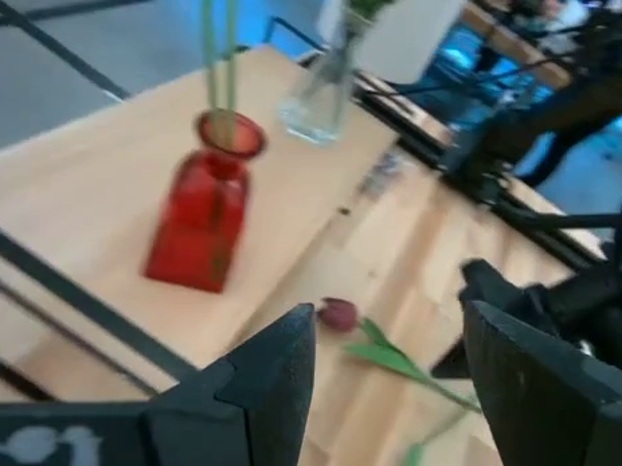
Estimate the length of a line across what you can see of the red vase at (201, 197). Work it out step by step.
Real span ≈ 4.2 cm
Edge pixels: (172, 188), (245, 213)
Span in the image = √((245 - 172)² + (213 - 188)²) = 77 px
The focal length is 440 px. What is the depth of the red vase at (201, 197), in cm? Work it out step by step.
Distance from the camera = focal length · real span / span in the image = 440 · 4.2 / 77 = 24.0 cm
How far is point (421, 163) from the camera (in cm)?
82.6
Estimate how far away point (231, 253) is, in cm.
27.0
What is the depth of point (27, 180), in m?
0.277
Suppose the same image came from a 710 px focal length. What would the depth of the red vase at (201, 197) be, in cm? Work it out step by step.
Distance from the camera = focal length · real span / span in the image = 710 · 4.2 / 77 = 38.7 cm
